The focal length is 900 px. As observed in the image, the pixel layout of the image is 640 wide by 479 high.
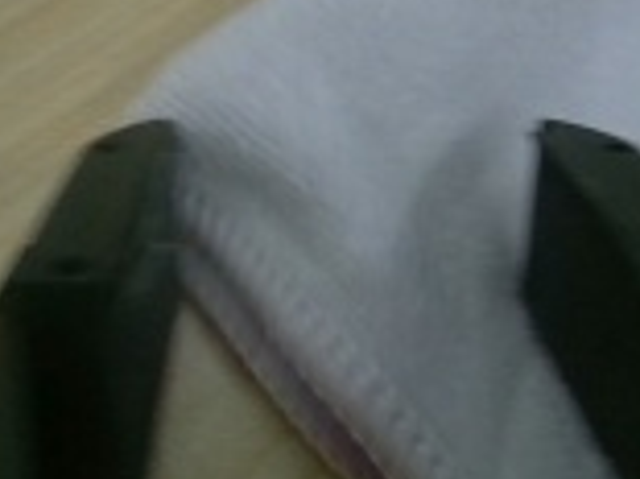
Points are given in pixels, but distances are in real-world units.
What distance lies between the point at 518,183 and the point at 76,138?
0.188 ft

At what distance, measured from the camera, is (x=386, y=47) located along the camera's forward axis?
112mm

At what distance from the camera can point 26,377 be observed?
6.8 centimetres

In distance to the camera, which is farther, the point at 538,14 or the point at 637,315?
the point at 538,14

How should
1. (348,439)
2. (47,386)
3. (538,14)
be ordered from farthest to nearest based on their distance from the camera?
(538,14) → (348,439) → (47,386)

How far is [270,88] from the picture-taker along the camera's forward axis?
10.3 centimetres

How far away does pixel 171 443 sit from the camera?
0.100 m

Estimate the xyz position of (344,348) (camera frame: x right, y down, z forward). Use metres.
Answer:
(0.002, 0.011, 0.095)

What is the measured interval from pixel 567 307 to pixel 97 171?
0.159 ft

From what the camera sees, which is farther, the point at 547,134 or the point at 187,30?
the point at 187,30

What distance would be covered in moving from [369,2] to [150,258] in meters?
0.050

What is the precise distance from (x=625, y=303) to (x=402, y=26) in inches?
2.00

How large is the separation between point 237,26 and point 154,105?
0.014m

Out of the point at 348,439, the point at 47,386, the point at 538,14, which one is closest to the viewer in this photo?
the point at 47,386

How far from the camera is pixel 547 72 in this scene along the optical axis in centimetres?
12.2

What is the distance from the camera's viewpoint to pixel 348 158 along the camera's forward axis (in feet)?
0.330

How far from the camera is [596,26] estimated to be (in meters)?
0.130

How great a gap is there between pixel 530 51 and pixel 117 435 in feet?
0.256

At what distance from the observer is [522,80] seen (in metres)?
0.119

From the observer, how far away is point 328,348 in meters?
0.094

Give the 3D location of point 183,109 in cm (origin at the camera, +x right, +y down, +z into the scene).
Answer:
(-1.6, -1.5, 10.1)

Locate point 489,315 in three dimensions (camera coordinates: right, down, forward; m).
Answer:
(0.018, 0.008, 0.101)
